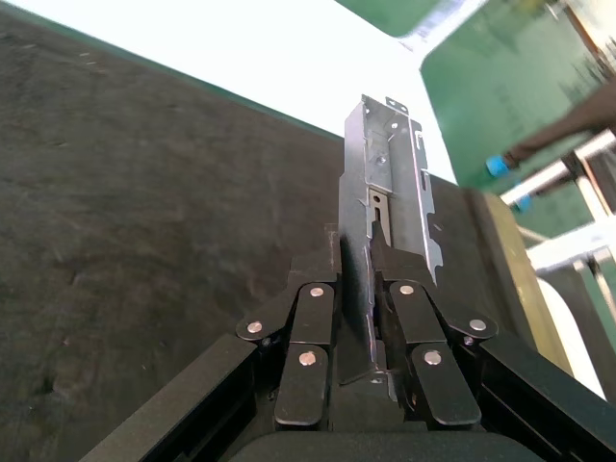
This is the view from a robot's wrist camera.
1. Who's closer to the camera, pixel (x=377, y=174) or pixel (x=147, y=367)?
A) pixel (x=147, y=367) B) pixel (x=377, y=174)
A
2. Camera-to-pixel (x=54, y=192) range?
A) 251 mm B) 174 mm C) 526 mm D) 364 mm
B
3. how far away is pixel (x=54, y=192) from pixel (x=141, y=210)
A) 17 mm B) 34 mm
B
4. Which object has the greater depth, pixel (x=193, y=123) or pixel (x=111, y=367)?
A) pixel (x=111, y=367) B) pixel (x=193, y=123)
B
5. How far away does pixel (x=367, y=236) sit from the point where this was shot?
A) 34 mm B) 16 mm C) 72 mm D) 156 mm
D
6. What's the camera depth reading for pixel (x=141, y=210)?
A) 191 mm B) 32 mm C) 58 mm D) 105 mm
A
